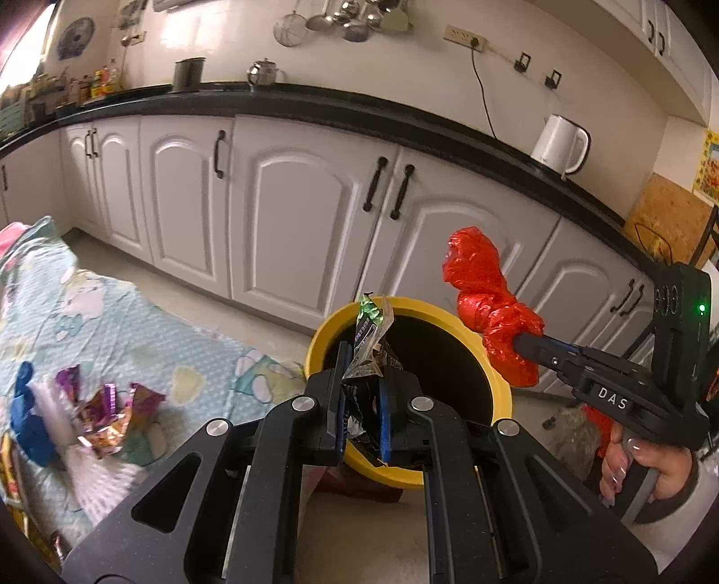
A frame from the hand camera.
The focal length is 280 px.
Nearer to camera: pixel 565,197, or pixel 369,103?
pixel 565,197
Nearer to camera: pixel 317,176, or pixel 273,236?
pixel 317,176
Nearer to camera: pixel 226,423, or pixel 143,378?
pixel 226,423
How far away does pixel 528,199 sit from the point where this was shot, in mm? A rough figure will do.
498 mm
